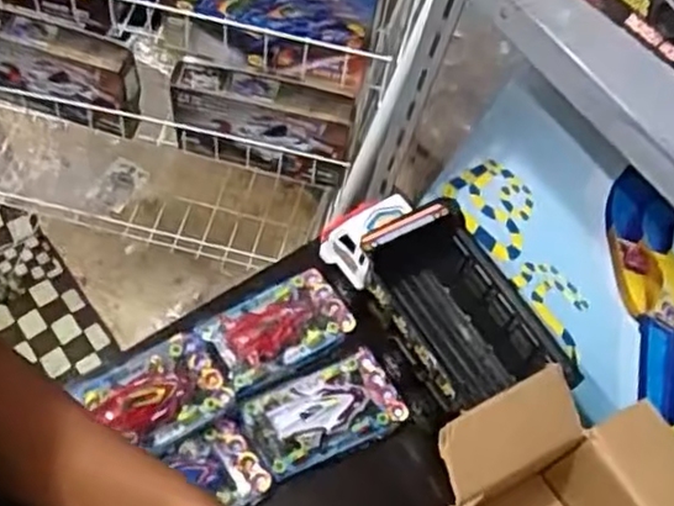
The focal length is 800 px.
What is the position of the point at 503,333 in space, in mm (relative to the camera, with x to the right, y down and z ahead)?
(180, 89, 883)

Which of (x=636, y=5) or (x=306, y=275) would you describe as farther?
(x=306, y=275)

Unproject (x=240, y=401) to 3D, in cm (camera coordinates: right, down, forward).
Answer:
(-10.9, 16.7, 88.2)

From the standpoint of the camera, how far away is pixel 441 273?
0.914m

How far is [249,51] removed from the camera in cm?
91.1

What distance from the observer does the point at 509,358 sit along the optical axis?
2.898 ft

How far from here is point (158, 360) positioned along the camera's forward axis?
84.6 centimetres

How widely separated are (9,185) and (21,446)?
102.4 cm

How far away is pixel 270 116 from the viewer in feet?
3.304

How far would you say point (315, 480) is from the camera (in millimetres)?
914

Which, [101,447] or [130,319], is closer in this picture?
[101,447]

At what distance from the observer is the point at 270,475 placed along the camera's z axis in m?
0.846

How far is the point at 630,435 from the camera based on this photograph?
80.0 centimetres

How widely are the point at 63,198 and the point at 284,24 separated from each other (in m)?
0.678

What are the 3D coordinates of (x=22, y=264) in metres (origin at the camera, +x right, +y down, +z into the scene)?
(-0.723, 0.027, 1.785)

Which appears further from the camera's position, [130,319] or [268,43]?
[130,319]

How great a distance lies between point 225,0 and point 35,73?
35.5 centimetres

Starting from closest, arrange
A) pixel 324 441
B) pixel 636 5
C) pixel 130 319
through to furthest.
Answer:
pixel 636 5 → pixel 324 441 → pixel 130 319

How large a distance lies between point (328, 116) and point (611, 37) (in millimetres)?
402

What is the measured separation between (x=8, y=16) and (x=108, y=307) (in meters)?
0.912

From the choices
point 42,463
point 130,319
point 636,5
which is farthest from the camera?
point 130,319

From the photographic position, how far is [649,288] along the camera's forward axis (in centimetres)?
90.7

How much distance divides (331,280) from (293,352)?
0.338ft
